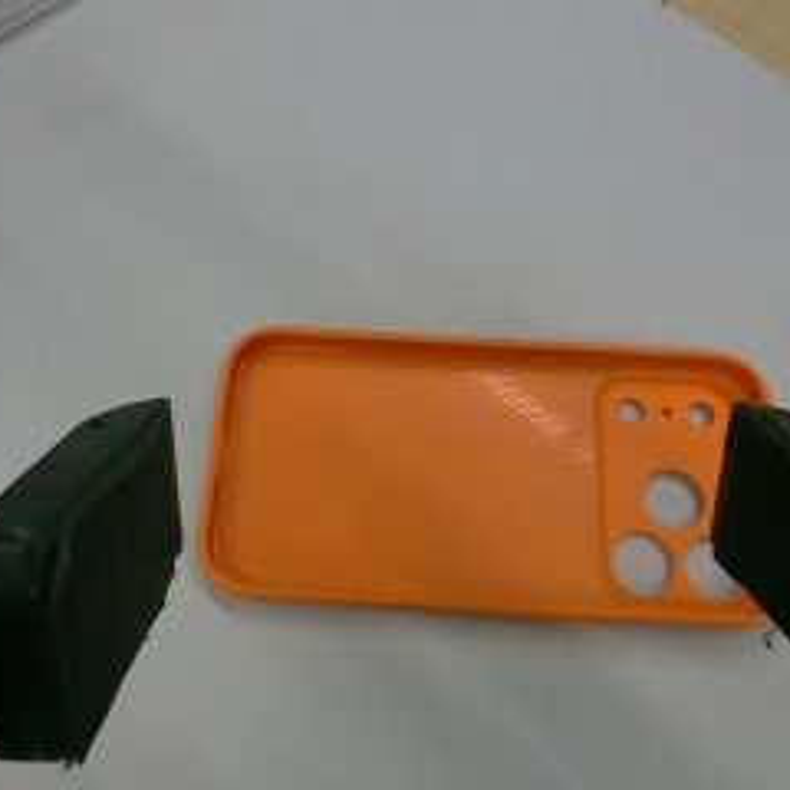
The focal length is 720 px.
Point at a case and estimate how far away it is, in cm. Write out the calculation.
Position in the image: (462, 478)
Endpoints: (481, 608), (496, 339)
Size in the image = sqrt((496 - 481)^2 + (608 - 339)^2) = 269 px
Real size ≈ 7.5 cm
Depth = focal length * real size / size in the image = 720 * 7.5 / 269 = 20.1 cm
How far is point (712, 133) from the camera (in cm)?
24.7
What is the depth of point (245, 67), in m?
0.249
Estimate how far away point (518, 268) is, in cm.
22.5
